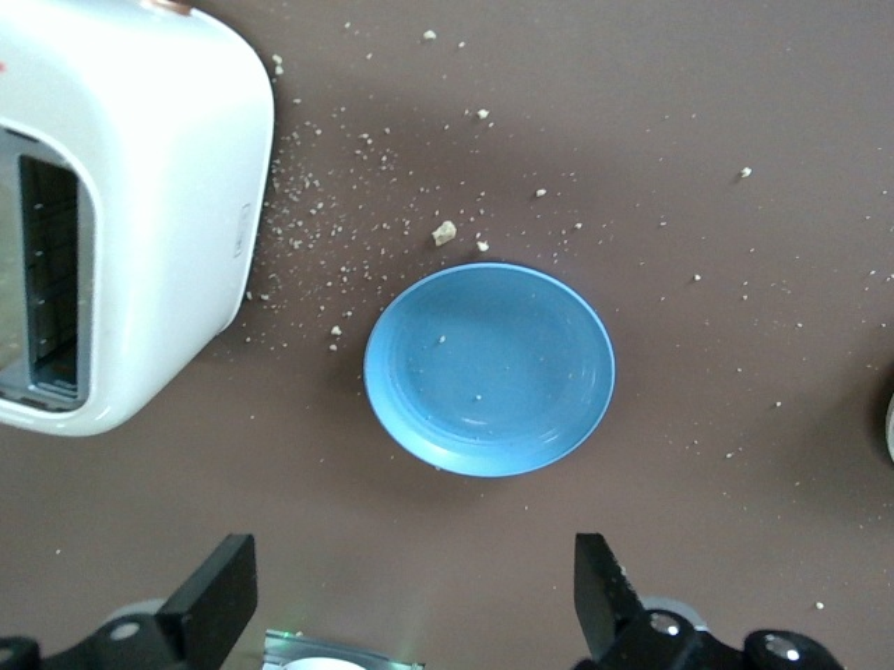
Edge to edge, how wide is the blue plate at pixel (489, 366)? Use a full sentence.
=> In reality, the blue plate at pixel (489, 366) is 194 mm wide.
